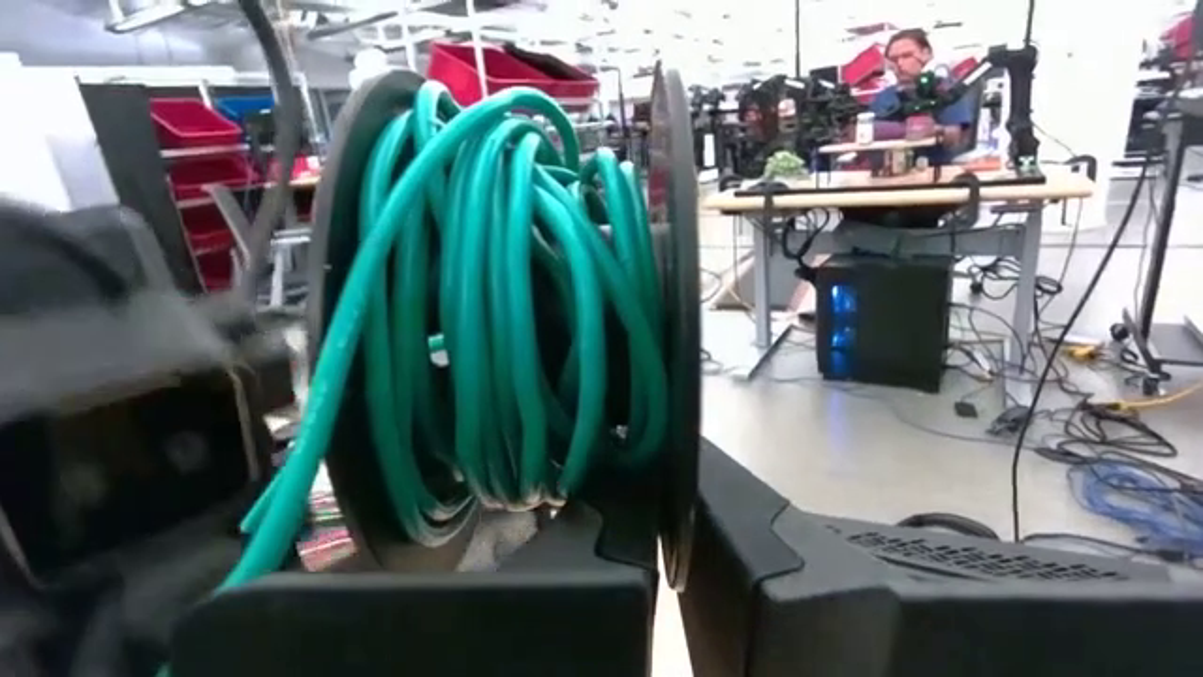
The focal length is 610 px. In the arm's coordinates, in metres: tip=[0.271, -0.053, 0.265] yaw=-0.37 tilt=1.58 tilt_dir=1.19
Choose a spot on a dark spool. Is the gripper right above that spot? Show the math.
Dark spool: at (679, 339)
Where the gripper would land: (662, 445)
Gap right in the image ≈ 0.004 m
Gap up in the image ≈ -0.020 m (as if seen from straight overhead; perspective puts the point's pixel above the landing spot)
Image right, in the arm's axes = (cos(yaw), sin(yaw)) = (cos(-0.37), sin(-0.37)) = (0.932, -0.362)
Image up, in the arm's axes = (-sin(yaw), cos(yaw)) = (0.362, 0.932)
Move = gap right · image right + gap up · image up = 0.004 · (0.932, -0.362) + (-0.020) · (0.362, 0.932) = (-0.004, -0.020) m
New position = tip + move = (0.271, -0.053) + (-0.004, -0.020) = (0.267, -0.073) m
Length of the move = √((-0.004)² + (-0.020)²) = 0.02040 m
Lined up (within 0.02 m)? 0.02040 ≥ 0.02, so no
